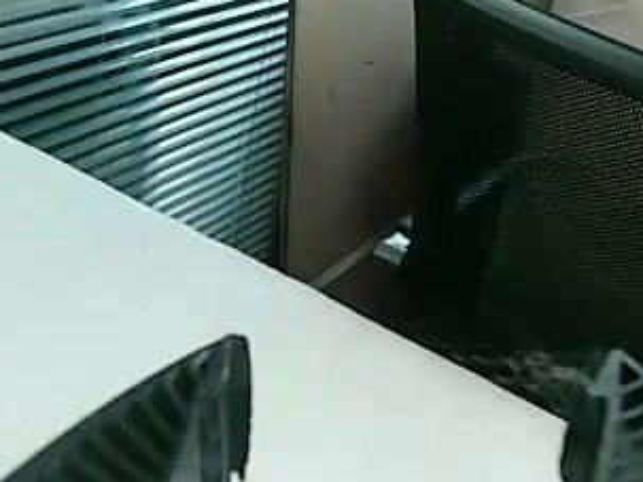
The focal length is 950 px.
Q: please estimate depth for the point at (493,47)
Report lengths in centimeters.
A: The depth is 61.4 centimeters.
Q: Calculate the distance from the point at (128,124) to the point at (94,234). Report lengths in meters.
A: The distance is about 0.491 meters.
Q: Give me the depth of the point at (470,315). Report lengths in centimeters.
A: Close to 80.8 centimeters.
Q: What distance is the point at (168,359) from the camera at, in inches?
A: 21.0 inches from the camera.
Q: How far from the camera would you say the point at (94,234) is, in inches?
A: About 24.7 inches.
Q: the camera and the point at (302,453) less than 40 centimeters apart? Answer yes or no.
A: No.
